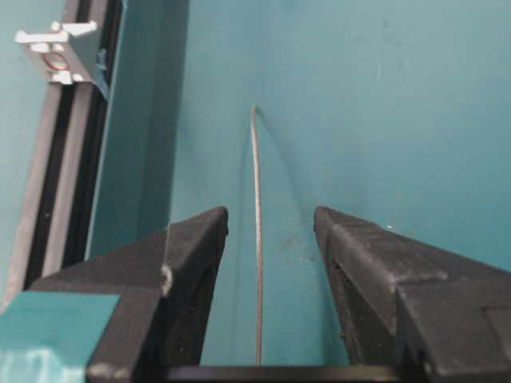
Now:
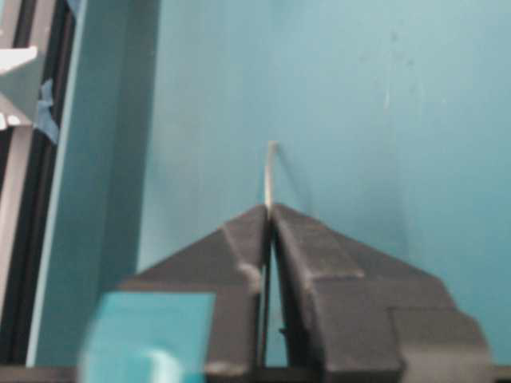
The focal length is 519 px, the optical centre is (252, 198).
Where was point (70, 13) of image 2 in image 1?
[118, 0]
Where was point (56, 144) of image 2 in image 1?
[106, 101]
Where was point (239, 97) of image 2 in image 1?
[255, 71]
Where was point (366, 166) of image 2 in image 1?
[360, 127]
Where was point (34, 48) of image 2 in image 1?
[94, 23]
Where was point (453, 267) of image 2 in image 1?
[431, 208]
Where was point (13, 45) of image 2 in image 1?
[75, 21]
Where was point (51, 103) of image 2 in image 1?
[104, 67]
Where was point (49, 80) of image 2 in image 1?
[104, 49]
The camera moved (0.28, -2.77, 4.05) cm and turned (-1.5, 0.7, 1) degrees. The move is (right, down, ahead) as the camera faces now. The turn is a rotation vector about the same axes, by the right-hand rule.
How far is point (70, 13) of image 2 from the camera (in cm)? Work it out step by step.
In image 1: (118, 0)
Lens distortion: small
Corrected for the turn = (118, 0) rotated by (1.5, -0.7, -1) degrees = (106, -14)
Parallax in x = 106 - 70 = 36 px
Pixels from centre = 106 - 252 = -146 px
Depth = (focal length × move right - pixels from centre × move ahead) / parallax = (519 × 0.28 - (-146) × 4.05) / 36 = (145.32 - (-591.3)) / 36 = 736.62 / 36 = 20.5 cm
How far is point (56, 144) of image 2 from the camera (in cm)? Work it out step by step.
In image 1: (106, 101)
Lens distortion: small
Corrected for the turn = (106, 101) rotated by (1.5, -0.7, -1) degrees = (97, 89)
Parallax in y = 89 - 144 = -55 px
Pixels from centre = 89 - 198 = -109 px
Depth = (focal length × move down - pixels from centre × move ahead) / parallax = (519 × (-2.77) - (-109) × 4.05) / (-55) = (-1437.63 - (-441.45)) / (-55) = -996.18 / (-55) = 18.1 cm
